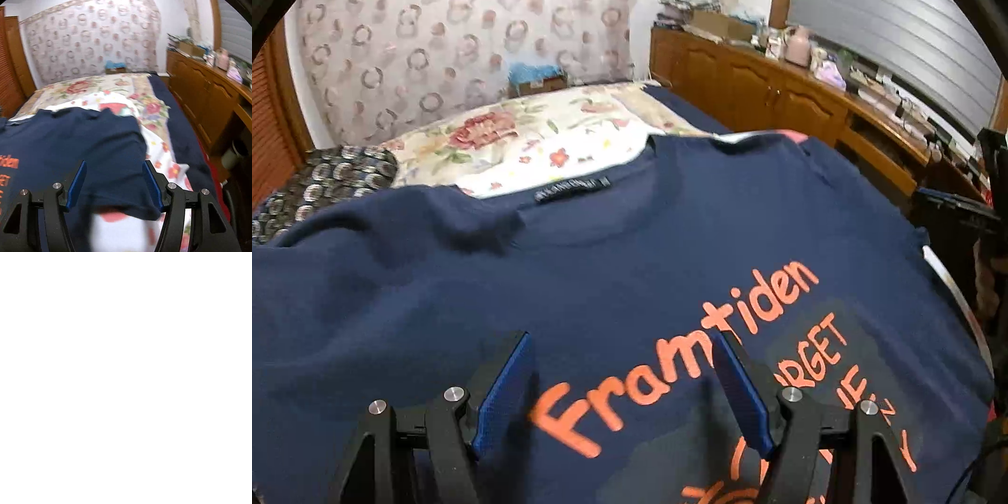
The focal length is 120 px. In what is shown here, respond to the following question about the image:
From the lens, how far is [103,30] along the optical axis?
1362 mm

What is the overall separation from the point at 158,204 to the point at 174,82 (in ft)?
6.195

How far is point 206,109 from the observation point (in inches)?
40.91

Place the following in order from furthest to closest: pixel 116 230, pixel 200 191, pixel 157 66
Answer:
pixel 157 66 > pixel 116 230 > pixel 200 191

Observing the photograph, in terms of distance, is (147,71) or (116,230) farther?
(147,71)

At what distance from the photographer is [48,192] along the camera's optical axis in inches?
2.24

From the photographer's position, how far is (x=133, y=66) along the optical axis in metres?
1.783

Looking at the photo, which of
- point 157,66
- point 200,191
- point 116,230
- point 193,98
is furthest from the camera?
point 157,66

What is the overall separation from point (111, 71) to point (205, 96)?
132.8 centimetres

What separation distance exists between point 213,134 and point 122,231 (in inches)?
47.83

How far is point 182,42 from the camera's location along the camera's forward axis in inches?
49.58

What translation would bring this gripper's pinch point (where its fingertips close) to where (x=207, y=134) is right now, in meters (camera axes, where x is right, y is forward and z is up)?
(0.865, 0.931, -0.037)

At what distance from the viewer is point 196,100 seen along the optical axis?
3.954 feet

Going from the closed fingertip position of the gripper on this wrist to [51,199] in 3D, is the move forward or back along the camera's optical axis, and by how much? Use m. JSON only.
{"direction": "back", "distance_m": 0.075}

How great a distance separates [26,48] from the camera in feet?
3.950

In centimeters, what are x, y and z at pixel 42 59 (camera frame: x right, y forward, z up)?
(-138.5, 146.1, 116.3)

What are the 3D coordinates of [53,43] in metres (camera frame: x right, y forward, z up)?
(-1.110, 1.334, 1.355)

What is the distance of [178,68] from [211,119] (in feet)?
2.846

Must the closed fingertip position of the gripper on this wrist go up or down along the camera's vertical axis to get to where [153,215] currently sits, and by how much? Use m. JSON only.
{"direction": "down", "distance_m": 0.087}

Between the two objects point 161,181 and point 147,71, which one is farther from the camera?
point 147,71

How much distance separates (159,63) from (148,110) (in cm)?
148.9

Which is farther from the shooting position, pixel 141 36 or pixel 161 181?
pixel 141 36

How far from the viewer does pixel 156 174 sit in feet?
0.295

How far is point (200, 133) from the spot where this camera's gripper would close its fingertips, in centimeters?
129.0

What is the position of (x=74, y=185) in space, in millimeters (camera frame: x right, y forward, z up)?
(-36, 74, -42)

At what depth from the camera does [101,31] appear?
1.373 meters

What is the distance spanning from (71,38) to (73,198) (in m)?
2.068
